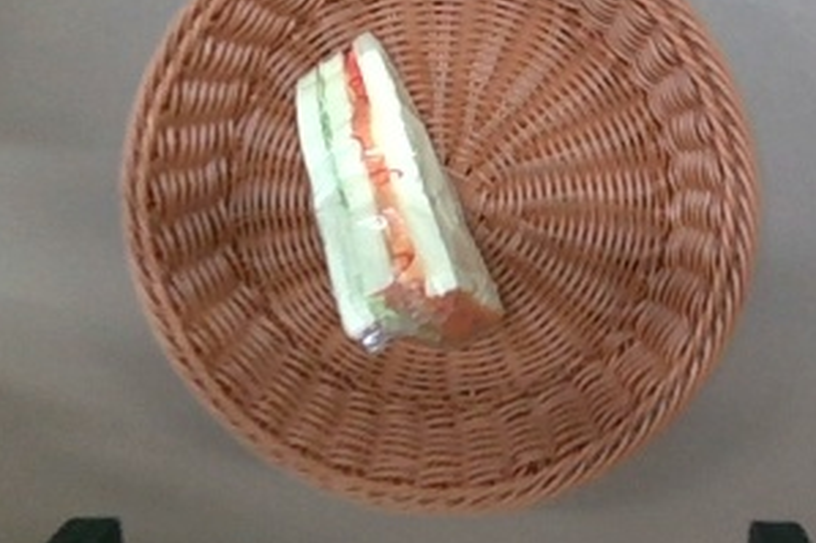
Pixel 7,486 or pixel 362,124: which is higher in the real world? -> Pixel 362,124
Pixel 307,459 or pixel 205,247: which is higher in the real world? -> Pixel 307,459
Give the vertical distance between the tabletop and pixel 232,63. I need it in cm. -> 2.6 cm
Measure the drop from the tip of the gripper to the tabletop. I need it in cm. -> 37.7 cm
